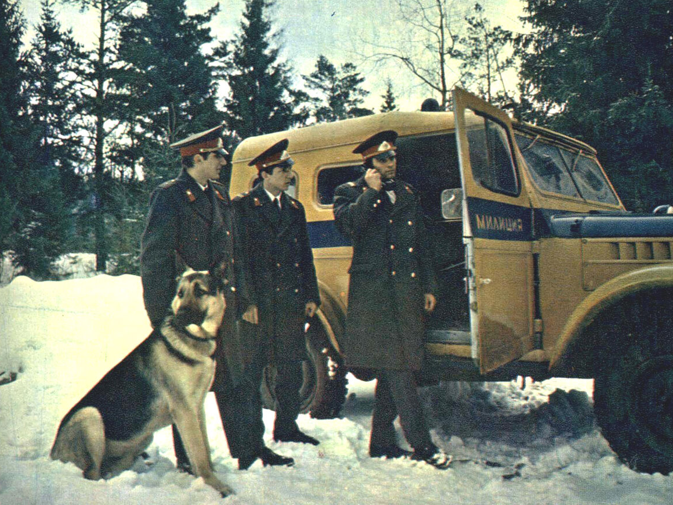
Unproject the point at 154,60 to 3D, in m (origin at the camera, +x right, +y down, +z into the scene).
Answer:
(-1.14, -1.20, 3.56)

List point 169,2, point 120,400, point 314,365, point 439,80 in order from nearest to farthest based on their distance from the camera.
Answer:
point 120,400
point 169,2
point 314,365
point 439,80

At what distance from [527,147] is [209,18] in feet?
8.02

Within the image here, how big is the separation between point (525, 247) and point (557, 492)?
149cm

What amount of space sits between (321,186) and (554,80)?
4.19 meters

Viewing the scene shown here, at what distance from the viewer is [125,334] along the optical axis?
352 cm

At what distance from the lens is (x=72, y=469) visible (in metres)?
2.67

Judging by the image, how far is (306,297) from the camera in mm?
3793

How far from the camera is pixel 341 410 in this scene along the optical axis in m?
4.51

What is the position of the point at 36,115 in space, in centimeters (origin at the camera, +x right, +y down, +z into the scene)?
(-157, -71, 297)

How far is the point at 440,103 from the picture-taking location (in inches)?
188

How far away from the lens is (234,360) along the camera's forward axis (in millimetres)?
3152

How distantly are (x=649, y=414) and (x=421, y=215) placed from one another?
176 cm

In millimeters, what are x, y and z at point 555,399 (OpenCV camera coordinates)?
(1770, 1184, 4598)

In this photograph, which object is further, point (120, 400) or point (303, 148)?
point (303, 148)

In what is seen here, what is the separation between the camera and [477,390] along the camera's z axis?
5.24 metres

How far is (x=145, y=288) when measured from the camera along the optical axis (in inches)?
110

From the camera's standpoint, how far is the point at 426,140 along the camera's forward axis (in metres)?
4.37

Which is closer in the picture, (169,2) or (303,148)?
(169,2)

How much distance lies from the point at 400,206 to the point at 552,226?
105cm

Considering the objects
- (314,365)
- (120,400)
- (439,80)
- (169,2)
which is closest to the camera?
(120,400)

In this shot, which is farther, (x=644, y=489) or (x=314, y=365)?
(x=314, y=365)

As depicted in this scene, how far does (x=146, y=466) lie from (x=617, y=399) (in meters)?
2.64
